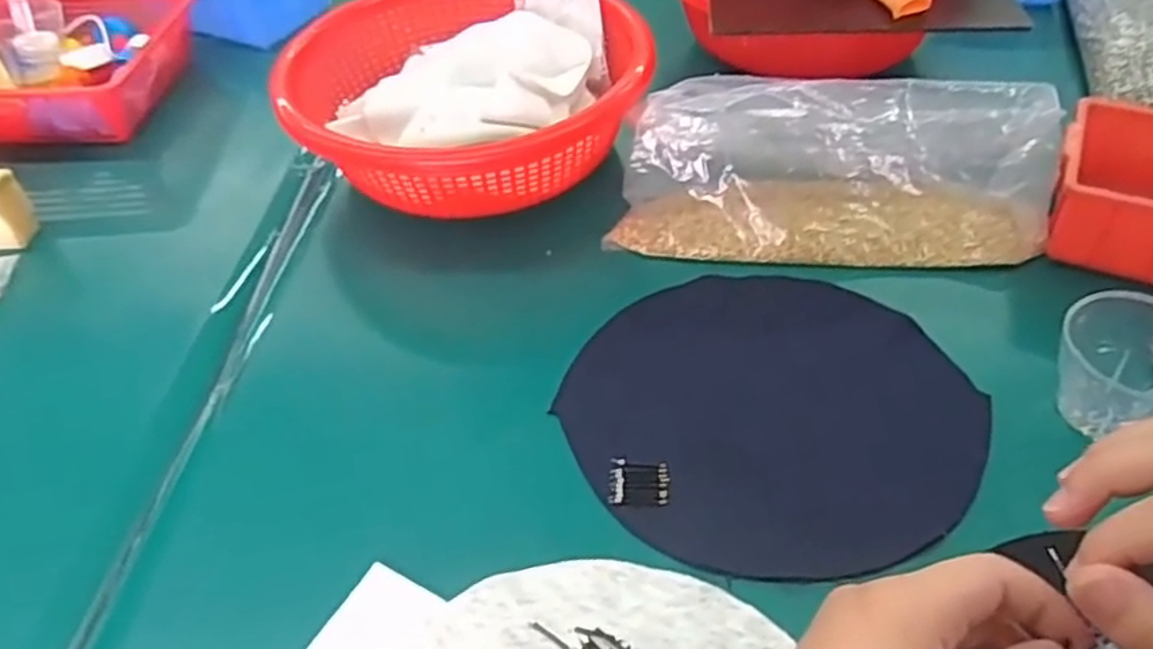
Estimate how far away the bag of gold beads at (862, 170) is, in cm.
48.9
